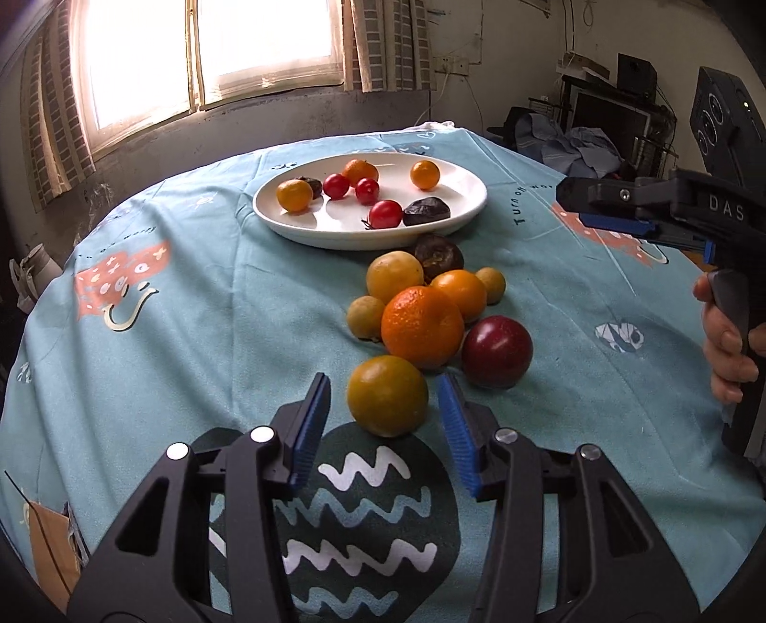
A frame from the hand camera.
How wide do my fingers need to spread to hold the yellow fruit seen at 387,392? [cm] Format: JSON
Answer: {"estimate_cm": 3.8}
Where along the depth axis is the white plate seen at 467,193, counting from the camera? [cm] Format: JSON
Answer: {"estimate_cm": 31.6}
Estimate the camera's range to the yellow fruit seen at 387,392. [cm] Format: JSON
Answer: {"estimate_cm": 12.6}
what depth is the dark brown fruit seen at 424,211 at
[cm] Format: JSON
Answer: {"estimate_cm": 24.5}
